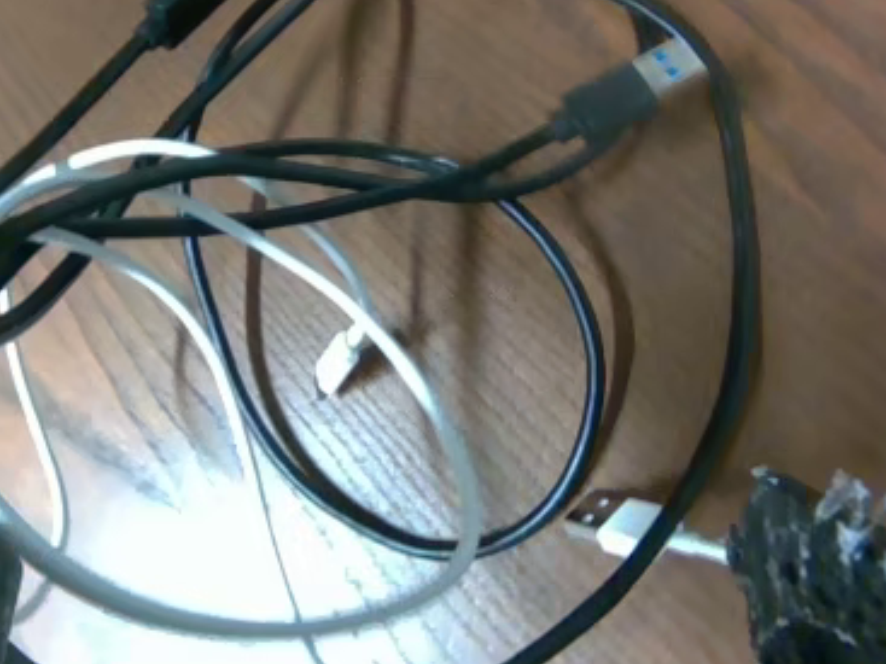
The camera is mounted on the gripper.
How much left-right adjustment before the fingers are lined up with the small plug at [611, 517]? A rough figure will do. right 6cm
Would the hand remain short of the small plug at [611, 517] following a 4cm forward move along its axis? Answer yes or no. yes
